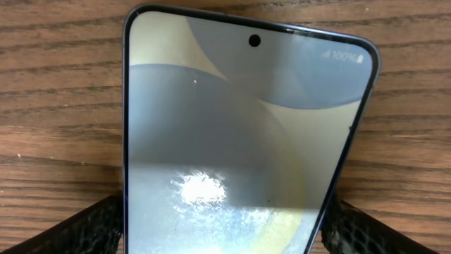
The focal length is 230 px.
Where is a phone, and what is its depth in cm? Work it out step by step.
Position in the image: (248, 89)
Opposite edges: (123, 129), (356, 129)
Size in pixels = 356 - 123 = 233 px
True size ≈ 8.1 cm
Depth = focal length * true size / size in pixels = 230 * 8.1 / 233 = 8.0 cm
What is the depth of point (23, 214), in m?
0.096
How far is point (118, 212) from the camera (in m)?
0.091
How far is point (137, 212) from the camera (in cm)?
9.0
